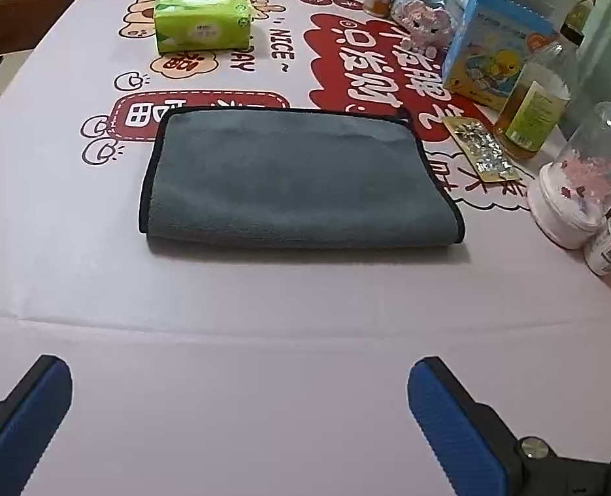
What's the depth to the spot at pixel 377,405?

That's 296 mm.

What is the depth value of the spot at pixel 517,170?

The spot at pixel 517,170 sits about 484 mm away.

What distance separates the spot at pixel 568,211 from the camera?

It's 395 mm away.

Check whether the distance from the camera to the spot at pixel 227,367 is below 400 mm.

yes

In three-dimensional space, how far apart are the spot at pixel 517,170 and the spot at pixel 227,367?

About 441 mm.

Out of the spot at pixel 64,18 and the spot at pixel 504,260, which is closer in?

The spot at pixel 504,260 is the nearer one.

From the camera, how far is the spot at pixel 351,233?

Roughly 351 mm from the viewpoint.

